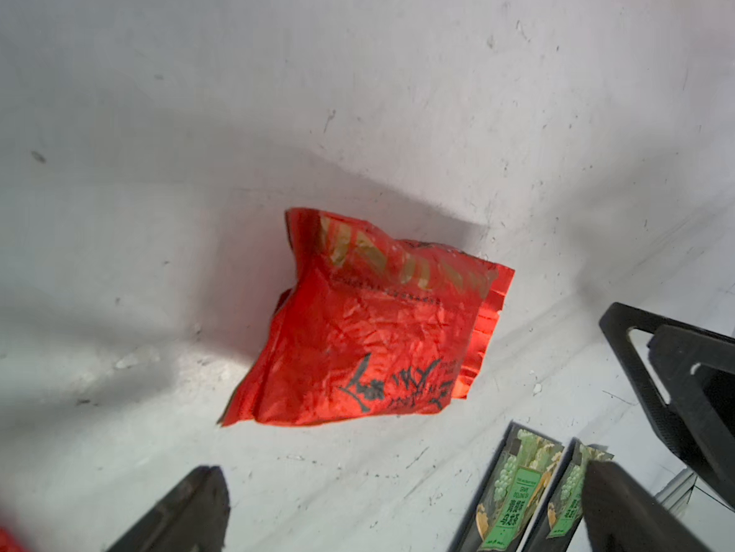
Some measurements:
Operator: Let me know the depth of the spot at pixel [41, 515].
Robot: 109 mm
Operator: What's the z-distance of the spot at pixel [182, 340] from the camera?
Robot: 114 mm
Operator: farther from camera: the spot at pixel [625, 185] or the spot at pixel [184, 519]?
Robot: the spot at pixel [625, 185]
